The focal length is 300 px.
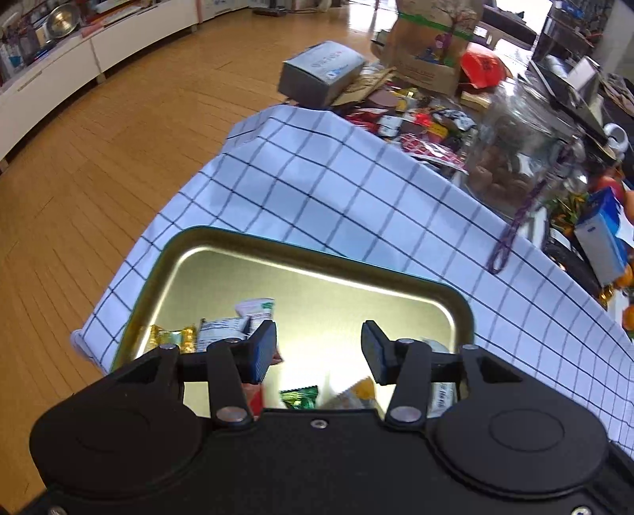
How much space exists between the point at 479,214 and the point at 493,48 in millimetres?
2024

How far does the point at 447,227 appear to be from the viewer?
301 millimetres

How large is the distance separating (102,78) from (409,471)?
1.863 metres

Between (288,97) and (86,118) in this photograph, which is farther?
(86,118)

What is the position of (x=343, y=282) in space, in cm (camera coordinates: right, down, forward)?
(2.3, 2.4, 29.3)

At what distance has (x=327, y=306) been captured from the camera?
282 mm

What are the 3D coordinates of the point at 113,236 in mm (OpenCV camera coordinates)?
(-543, -57, 638)

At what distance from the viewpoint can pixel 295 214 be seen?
310mm

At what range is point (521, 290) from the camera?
29.0 centimetres

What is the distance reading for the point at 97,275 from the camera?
1.915 ft

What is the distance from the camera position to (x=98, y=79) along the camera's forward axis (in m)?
1.020

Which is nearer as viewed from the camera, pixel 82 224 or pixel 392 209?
pixel 392 209

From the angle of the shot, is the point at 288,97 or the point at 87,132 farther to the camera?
the point at 87,132

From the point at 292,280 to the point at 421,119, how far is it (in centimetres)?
29.8

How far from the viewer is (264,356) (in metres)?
0.113

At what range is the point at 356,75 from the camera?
39.1 cm

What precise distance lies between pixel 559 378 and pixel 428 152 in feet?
1.099

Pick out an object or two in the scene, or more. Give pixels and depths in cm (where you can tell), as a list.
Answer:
- large glass jar (519, 158)
- checked cloth (337, 190): 30.0 cm
- gold-wrapped candy (170, 337): 23.8 cm
- green wrapper (299, 398): 23.8 cm
- tin (455, 295): 26.4 cm
